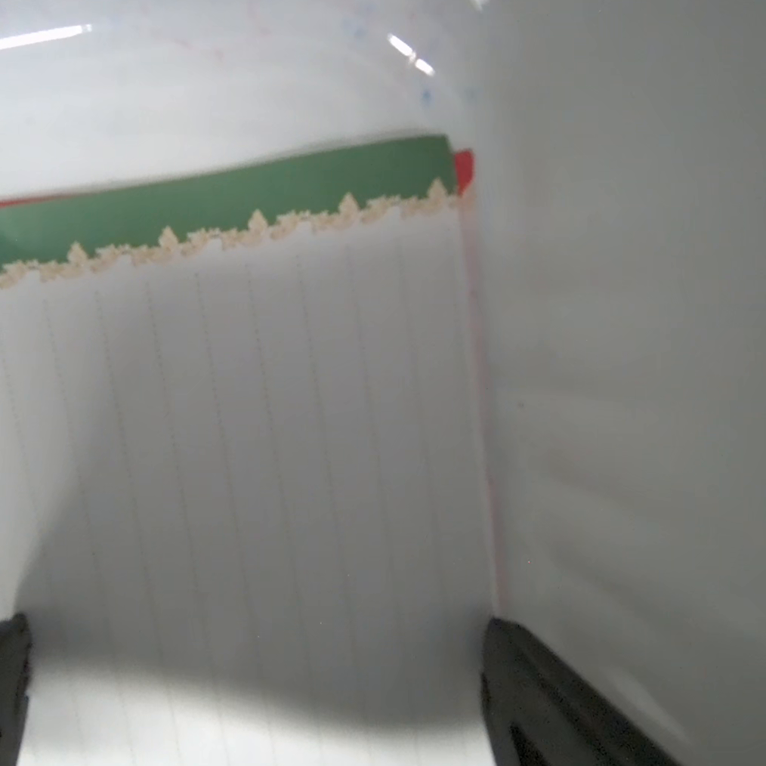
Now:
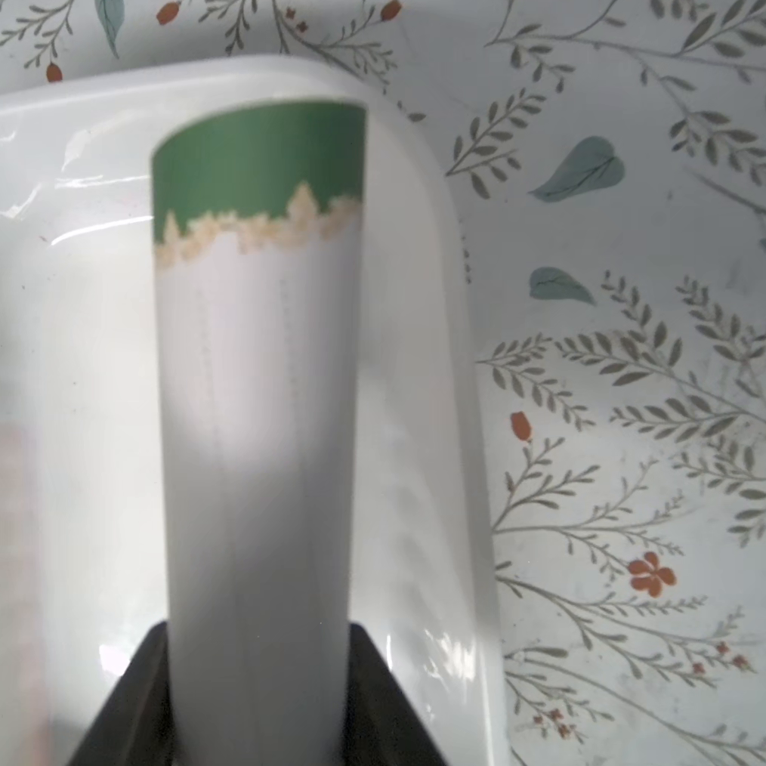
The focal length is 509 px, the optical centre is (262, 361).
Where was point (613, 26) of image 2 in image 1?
out of view
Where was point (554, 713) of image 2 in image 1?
out of view
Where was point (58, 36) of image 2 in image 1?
out of view
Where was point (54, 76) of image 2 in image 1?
out of view
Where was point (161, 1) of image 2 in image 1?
out of view
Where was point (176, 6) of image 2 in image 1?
out of view
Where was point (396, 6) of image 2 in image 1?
out of view
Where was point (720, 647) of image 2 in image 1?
out of view
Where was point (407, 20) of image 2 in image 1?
out of view
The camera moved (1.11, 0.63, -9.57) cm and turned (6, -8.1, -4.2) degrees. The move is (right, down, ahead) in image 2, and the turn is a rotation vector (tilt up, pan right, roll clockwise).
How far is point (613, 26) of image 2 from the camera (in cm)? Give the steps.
Same point in image 1: out of view, so can't triangulate
Depth by eye ≈ 18.2 cm
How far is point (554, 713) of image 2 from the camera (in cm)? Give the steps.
Same point in image 1: out of view, so can't triangulate
Depth by eye ≈ 17.9 cm
